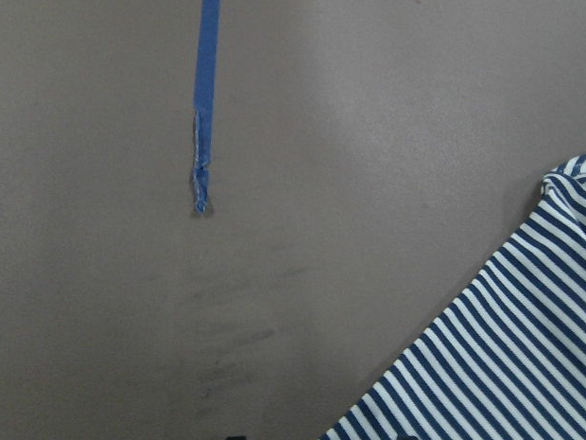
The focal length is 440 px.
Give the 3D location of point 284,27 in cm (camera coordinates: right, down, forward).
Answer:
(-0.4, -10.7, 24.6)

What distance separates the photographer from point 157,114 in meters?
0.218

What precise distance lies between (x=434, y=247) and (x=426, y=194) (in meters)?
0.027

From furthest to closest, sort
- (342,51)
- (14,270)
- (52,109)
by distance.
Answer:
(342,51) → (52,109) → (14,270)

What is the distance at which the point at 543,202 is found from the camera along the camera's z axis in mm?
201

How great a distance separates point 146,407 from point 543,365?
0.159 metres

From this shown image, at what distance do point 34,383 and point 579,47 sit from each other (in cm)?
32.5

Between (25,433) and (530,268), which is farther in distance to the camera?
(530,268)

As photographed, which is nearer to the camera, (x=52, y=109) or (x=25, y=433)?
(x=25, y=433)

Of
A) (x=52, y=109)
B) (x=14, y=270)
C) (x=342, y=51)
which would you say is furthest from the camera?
(x=342, y=51)

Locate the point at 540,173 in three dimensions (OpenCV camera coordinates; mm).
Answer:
(123, -23, 220)

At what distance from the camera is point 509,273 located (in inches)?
7.75

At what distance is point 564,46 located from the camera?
0.840 feet

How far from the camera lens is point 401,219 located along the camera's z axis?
20.4cm

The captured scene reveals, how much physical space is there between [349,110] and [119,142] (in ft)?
0.376

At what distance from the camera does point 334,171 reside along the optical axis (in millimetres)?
211

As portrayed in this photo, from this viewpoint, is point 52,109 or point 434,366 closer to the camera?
point 434,366

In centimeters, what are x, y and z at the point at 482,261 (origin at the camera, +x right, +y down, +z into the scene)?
(8.6, 1.9, 19.9)

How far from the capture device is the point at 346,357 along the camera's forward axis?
17.7 cm

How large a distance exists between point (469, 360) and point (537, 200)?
0.291 ft

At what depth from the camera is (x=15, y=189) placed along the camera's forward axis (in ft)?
0.645

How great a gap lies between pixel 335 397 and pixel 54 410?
105 mm

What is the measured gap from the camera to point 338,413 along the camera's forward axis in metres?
0.169
